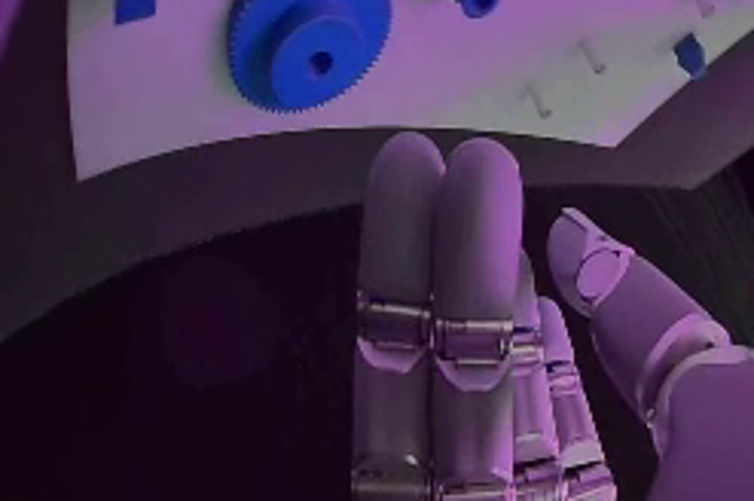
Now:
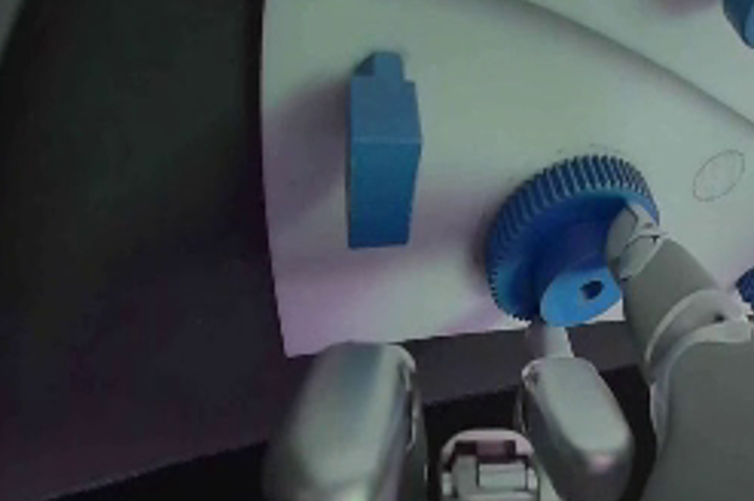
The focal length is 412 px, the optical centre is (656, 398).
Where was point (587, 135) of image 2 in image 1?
out of view
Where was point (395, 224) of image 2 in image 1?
out of view
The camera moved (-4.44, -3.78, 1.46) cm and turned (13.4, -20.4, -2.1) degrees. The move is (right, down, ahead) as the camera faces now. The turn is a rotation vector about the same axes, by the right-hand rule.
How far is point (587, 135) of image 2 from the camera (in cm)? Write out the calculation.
In image 1: out of view, so can't triangulate
Depth by eye ≈ 10.2 cm
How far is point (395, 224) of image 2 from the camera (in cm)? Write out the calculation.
In image 1: out of view, so can't triangulate
Depth by eye ≈ 6.5 cm
